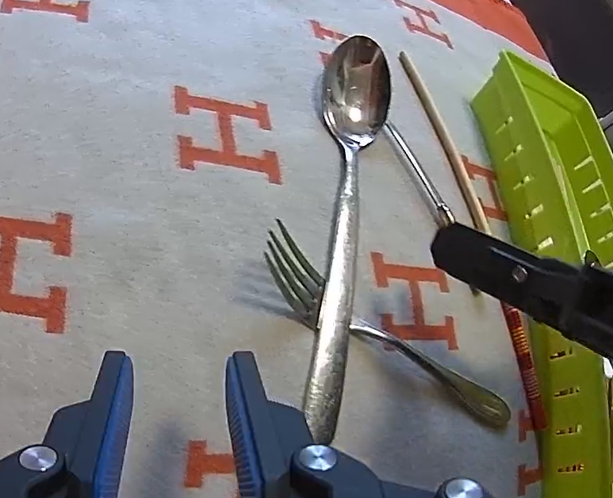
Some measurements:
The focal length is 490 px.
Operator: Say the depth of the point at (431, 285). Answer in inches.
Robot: 9.2
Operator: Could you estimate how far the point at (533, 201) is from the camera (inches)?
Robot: 10.5
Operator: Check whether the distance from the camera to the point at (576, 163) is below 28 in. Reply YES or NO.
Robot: YES.
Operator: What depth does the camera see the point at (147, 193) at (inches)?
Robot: 7.1
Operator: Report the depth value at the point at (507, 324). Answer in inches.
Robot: 9.9
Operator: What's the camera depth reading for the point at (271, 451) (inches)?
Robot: 3.2
